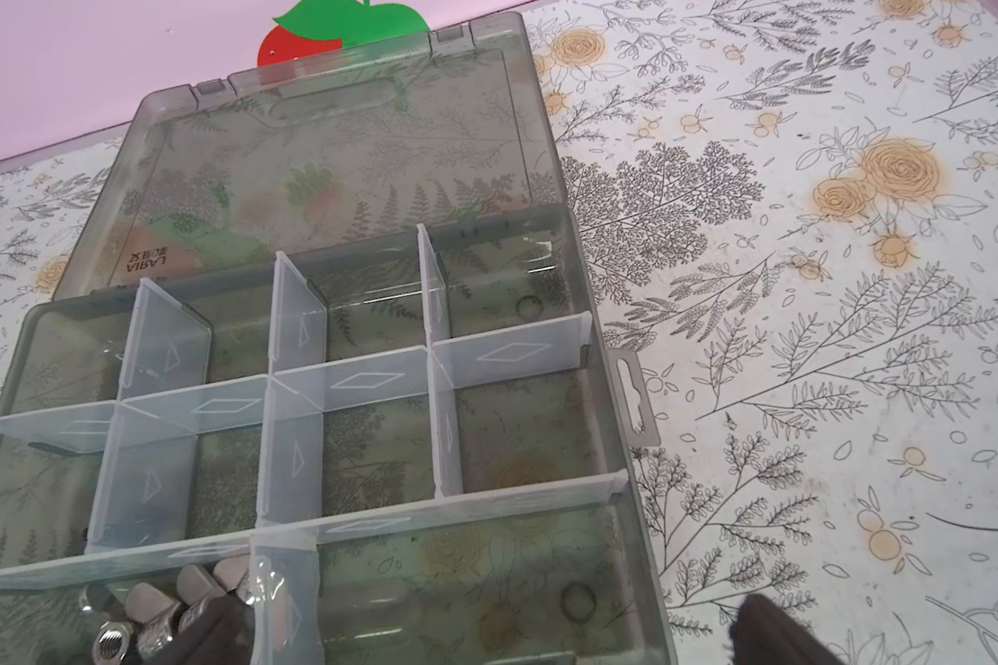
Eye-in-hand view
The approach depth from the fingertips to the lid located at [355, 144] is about 31.9cm.
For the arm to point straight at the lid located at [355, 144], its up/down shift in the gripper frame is 4.6cm up.
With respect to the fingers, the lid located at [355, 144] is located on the left.
